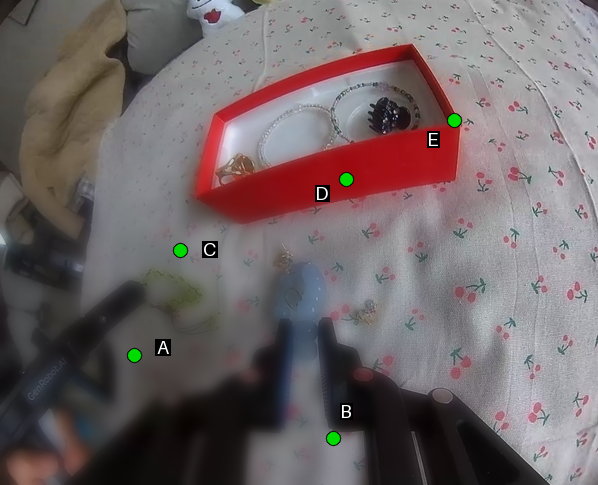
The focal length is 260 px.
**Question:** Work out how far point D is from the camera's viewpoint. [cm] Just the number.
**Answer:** 15.8

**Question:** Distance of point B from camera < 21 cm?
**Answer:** Yes.

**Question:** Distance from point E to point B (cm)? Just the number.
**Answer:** 19.5

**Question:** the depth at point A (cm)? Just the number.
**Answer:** 23.4

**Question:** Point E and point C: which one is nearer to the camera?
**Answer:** point E

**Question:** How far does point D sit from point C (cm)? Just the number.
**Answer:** 17.1

